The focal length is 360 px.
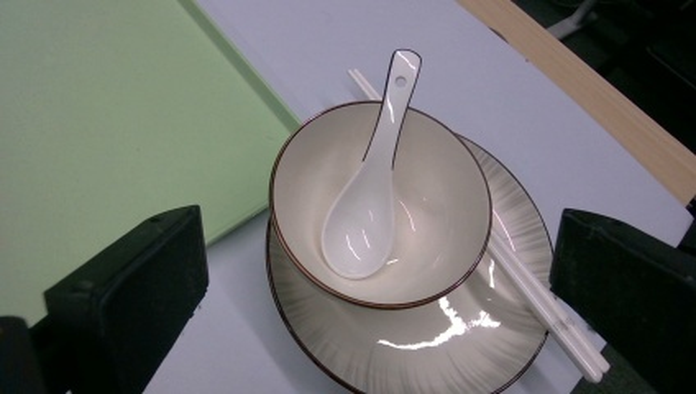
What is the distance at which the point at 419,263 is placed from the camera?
216 millimetres

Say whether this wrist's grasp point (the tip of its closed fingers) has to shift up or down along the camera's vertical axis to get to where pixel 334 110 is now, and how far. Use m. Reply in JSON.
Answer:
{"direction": "up", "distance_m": 0.056}

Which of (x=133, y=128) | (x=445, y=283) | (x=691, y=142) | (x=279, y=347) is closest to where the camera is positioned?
(x=445, y=283)

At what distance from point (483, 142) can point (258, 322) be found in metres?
0.220

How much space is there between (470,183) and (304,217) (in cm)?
9.5

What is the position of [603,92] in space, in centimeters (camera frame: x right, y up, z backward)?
(27.0, 11.1, -37.2)

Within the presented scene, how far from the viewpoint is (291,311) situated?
0.188 meters

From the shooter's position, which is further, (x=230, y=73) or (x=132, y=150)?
(x=230, y=73)

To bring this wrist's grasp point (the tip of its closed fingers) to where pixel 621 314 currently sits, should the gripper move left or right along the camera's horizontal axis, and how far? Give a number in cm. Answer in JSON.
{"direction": "right", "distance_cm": 4.7}

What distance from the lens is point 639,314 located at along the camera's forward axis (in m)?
0.068

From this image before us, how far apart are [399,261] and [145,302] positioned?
0.560ft

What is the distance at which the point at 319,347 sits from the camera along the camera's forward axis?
18.2 cm

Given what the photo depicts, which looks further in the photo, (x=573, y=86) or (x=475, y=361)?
(x=573, y=86)

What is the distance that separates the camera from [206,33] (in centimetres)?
29.3

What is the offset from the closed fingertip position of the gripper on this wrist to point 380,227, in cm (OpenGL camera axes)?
(1.1, -1.0, -10.2)

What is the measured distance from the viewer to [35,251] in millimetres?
206

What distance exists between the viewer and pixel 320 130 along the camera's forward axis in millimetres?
198

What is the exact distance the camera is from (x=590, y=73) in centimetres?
38.4

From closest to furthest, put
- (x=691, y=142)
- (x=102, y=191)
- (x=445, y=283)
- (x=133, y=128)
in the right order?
(x=445, y=283), (x=102, y=191), (x=133, y=128), (x=691, y=142)

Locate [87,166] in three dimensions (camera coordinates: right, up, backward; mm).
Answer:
(-170, 21, -233)

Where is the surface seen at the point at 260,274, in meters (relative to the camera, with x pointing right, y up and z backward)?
(-0.054, -0.048, -0.221)

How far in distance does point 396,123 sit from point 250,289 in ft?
0.431

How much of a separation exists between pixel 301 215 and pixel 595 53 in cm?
137.5

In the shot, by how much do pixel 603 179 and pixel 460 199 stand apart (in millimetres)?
176

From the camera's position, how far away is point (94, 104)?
0.828ft

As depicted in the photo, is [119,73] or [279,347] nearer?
[279,347]

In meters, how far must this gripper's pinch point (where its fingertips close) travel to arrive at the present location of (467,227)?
0.098
